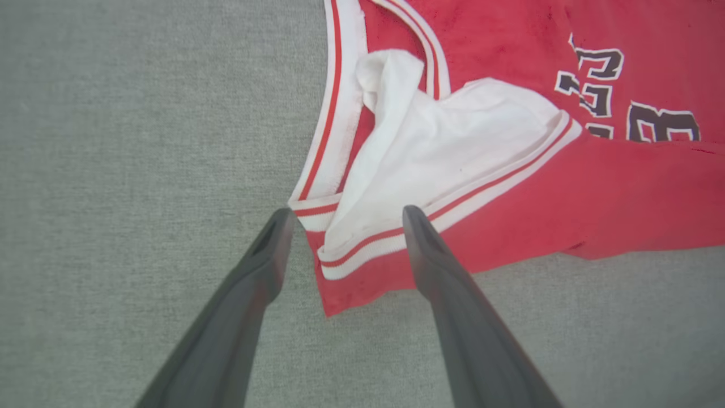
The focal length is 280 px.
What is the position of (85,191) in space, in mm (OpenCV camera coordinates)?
(-144, -1, 139)

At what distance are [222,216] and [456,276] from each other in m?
0.123

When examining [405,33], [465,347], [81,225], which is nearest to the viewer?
[465,347]

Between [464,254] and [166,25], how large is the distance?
218 millimetres

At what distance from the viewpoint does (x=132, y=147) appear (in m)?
0.146

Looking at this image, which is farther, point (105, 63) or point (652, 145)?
point (652, 145)

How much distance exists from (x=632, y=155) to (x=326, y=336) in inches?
8.74

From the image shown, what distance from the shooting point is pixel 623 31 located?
20.5cm

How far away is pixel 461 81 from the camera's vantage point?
170 mm

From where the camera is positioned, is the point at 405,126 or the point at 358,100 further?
the point at 358,100

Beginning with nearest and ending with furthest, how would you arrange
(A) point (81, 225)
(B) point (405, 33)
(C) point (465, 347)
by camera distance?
(C) point (465, 347) < (A) point (81, 225) < (B) point (405, 33)

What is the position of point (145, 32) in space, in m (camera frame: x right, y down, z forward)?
(-0.127, -0.094, 0.158)

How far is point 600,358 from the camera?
177mm

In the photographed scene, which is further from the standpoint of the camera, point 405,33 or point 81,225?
point 405,33

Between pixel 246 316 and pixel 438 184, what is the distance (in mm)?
116

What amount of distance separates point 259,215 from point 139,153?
72 mm

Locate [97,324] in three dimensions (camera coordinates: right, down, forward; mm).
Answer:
(-131, 66, 131)

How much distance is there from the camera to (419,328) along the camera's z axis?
156 mm

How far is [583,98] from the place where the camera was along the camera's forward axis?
184 millimetres

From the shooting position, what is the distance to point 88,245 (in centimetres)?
13.5

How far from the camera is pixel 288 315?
5.74 inches

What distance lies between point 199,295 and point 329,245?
0.071 metres

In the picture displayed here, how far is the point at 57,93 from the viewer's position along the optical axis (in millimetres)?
146
